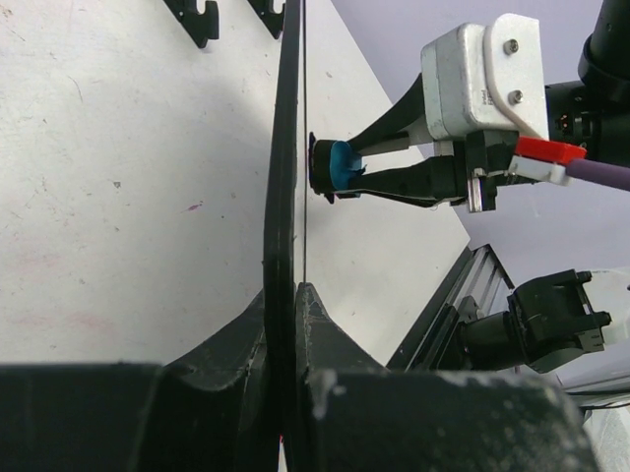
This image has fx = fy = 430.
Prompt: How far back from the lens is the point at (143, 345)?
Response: 0.228 m

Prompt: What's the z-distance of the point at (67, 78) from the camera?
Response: 0.266 m

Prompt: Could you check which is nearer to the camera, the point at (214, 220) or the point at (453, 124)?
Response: the point at (453, 124)

